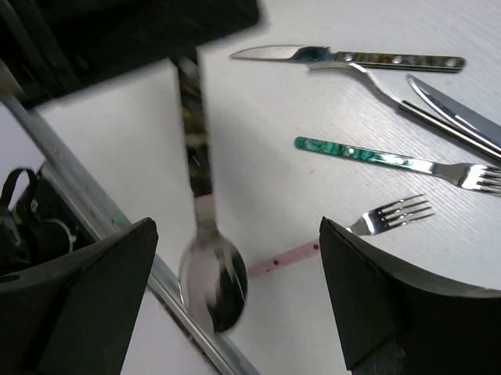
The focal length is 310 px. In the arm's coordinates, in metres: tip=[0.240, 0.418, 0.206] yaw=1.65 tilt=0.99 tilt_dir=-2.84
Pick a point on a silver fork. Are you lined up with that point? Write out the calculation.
Silver fork: pixel (402, 212)
Where the gripper would land if lowered vertically: (301, 218)
Offset right in the image ≈ 0.099 m
Offset up in the image ≈ 0.006 m
Image right, in the arm's axes = (cos(yaw), sin(yaw)) = (cos(1.65), sin(1.65)) = (-0.079, 0.997)
Image up, in the arm's axes = (-sin(yaw), cos(yaw)) = (-0.997, -0.079)
Move = offset right × image right + offset up × image up = 0.099 × (-0.079, 0.997) + 0.006 × (-0.997, -0.079) = (-0.014, 0.098) m
New position = tip + move = (0.240, 0.418) + (-0.014, 0.098) = (0.226, 0.516) m
Length of the move = √((-0.014)² + 0.098²) = 0.099 m
Lined up (within 0.02 m)? 0.099 ≥ 0.02, so no
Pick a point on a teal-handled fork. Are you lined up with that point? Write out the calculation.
Teal-handled fork: pixel (477, 177)
Where the gripper would land if lowered vertically: (301, 218)
Offset right in the image ≈ 0.162 m
Offset up in the image ≈ 0.039 m
Image right, in the arm's axes = (cos(yaw), sin(yaw)) = (cos(1.65), sin(1.65)) = (-0.079, 0.997)
Image up, in the arm's axes = (-sin(yaw), cos(yaw)) = (-0.997, -0.079)
Move = offset right × image right + offset up × image up = 0.162 × (-0.079, 0.997) + 0.039 × (-0.997, -0.079) = (-0.052, 0.158) m
New position = tip + move = (0.240, 0.418) + (-0.052, 0.158) = (0.188, 0.576) m
Length of the move = √((-0.052)² + 0.158²) = 0.166 m
Lined up (within 0.02 m)? 0.166 ≥ 0.02, so no
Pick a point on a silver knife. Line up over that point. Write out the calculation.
Silver knife: pixel (287, 54)
Where the gripper would land if lowered vertically: (301, 218)
Offset right in the image ≈ -0.012 m
Offset up in the image ≈ 0.179 m
Image right, in the arm's axes = (cos(yaw), sin(yaw)) = (cos(1.65), sin(1.65)) = (-0.079, 0.997)
Image up, in the arm's axes = (-sin(yaw), cos(yaw)) = (-0.997, -0.079)
Move = offset right × image right + offset up × image up = -0.012 × (-0.079, 0.997) + 0.179 × (-0.997, -0.079) = (-0.178, -0.026) m
New position = tip + move = (0.240, 0.418) + (-0.178, -0.026) = (0.062, 0.392) m
Length of the move = √((-0.178)² + (-0.026)²) = 0.180 m
Lined up before the move (within 0.02 m)? 0.180 ≥ 0.02, so no
